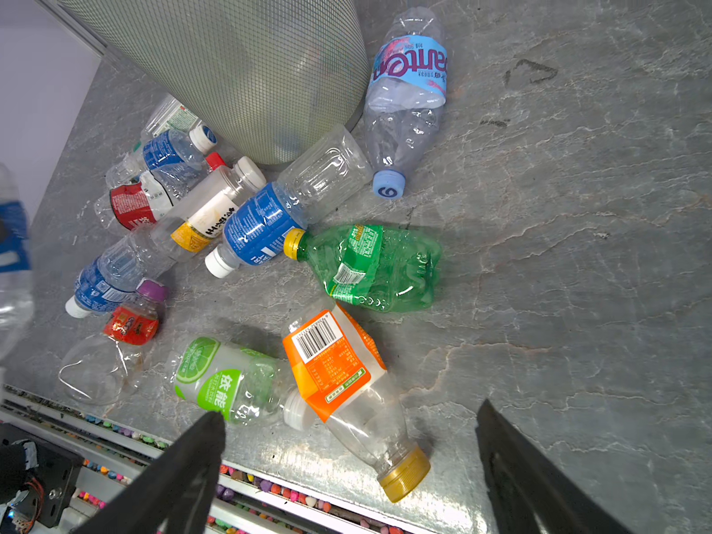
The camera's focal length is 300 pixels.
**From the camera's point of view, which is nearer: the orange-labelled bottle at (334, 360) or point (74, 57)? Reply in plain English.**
That's the orange-labelled bottle at (334, 360).

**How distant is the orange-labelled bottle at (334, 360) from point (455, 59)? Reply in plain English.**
Just about 34.9 cm.

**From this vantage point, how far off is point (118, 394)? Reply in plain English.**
Somewhere near 35.1 cm.

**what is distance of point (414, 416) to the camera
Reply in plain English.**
That's 27.0 cm.

